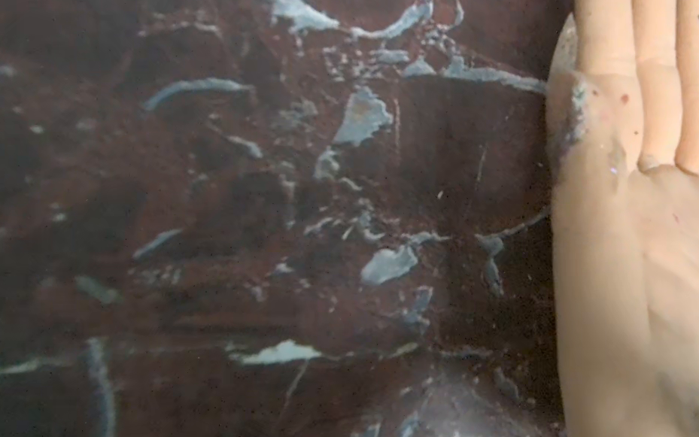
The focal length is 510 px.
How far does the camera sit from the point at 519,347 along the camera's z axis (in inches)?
5.04

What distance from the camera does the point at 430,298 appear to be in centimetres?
12.1

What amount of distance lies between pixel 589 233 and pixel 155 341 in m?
0.09

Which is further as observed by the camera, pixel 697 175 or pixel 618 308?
pixel 697 175

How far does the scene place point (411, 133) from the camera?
119mm

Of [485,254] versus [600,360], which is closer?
[600,360]

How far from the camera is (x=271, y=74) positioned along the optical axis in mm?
111

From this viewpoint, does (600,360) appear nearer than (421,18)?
Yes

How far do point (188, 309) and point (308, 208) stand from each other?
0.03 m

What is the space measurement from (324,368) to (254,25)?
6.9 centimetres

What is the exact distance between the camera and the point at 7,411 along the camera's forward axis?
103 mm

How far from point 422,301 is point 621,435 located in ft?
0.17

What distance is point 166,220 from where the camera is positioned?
0.11 metres

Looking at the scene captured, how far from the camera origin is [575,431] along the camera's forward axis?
0.10 metres

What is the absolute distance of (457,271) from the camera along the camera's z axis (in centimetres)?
12.3

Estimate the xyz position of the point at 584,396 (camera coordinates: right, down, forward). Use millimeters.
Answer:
(47, 33, 96)

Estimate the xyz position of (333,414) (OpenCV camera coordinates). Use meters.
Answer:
(-0.002, 0.039, 0.117)

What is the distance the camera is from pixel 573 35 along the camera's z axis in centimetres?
11.0

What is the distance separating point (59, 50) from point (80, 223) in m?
0.03

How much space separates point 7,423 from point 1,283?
0.02 metres

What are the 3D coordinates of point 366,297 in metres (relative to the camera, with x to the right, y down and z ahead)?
(0.005, 0.016, 0.117)
